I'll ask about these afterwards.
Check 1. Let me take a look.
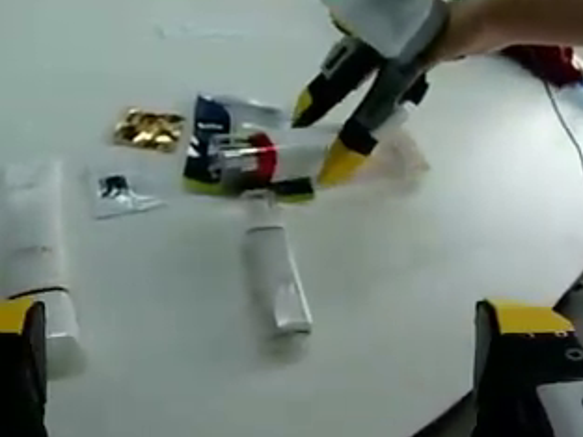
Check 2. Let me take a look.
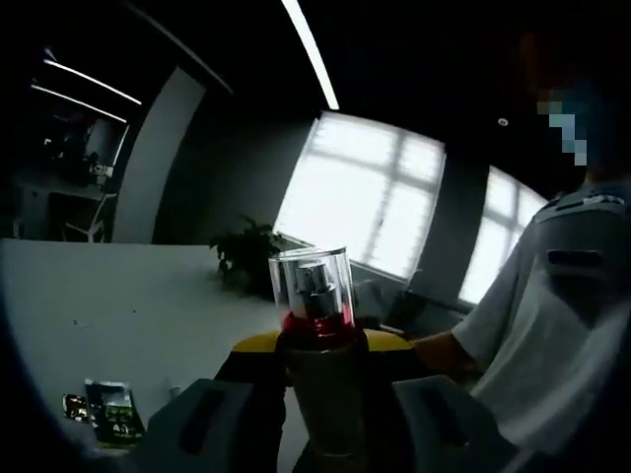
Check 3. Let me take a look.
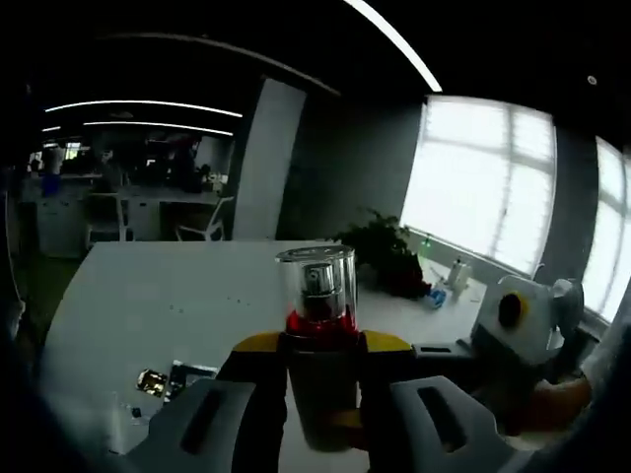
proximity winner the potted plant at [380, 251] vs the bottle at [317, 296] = The bottle.
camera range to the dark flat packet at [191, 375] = 12.1 inches.
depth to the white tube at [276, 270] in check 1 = 10.4 inches.
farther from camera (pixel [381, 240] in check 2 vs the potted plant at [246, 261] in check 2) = Pixel [381, 240] in check 2.
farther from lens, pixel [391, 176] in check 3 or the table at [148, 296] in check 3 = Pixel [391, 176] in check 3.
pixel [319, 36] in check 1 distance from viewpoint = 25.6 inches.
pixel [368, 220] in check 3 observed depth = 107.7 inches.
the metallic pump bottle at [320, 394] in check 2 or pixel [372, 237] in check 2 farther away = Pixel [372, 237] in check 2.
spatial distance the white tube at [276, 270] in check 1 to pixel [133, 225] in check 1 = 4.6 inches.
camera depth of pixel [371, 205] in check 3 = 106.3 inches.
